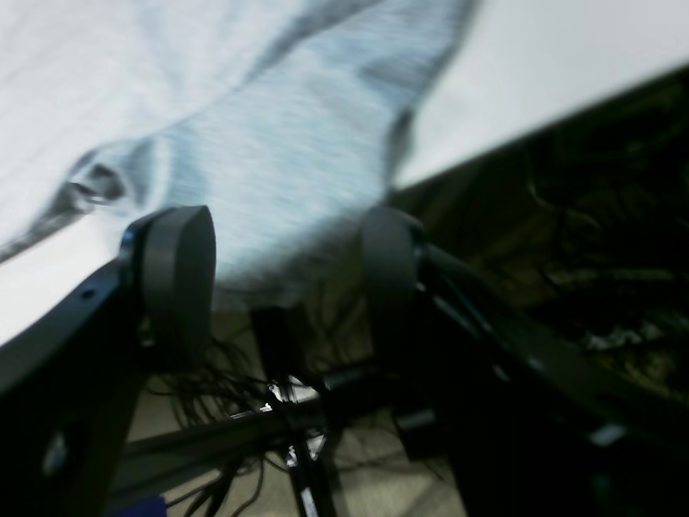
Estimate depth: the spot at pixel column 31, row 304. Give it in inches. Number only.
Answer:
9.4
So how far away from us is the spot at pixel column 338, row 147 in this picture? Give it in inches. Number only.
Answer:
8.4
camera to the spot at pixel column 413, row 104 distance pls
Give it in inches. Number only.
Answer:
8.3
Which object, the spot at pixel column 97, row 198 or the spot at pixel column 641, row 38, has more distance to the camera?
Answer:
spot at pixel column 97, row 198
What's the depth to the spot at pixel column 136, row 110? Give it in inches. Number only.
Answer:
10.2
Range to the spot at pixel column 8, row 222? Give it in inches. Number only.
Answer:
10.4
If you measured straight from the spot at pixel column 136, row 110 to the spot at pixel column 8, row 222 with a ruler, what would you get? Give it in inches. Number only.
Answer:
5.0
